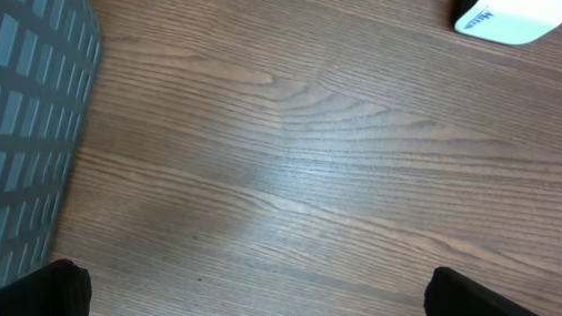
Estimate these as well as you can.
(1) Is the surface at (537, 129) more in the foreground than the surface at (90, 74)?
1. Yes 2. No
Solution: 2. No
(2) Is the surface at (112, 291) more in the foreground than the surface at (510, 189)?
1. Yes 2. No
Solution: 1. Yes
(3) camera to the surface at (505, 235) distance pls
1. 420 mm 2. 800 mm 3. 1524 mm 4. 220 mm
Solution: 1. 420 mm
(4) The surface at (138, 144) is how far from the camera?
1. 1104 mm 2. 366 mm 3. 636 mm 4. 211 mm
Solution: 2. 366 mm
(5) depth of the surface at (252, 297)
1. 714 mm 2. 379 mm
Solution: 2. 379 mm
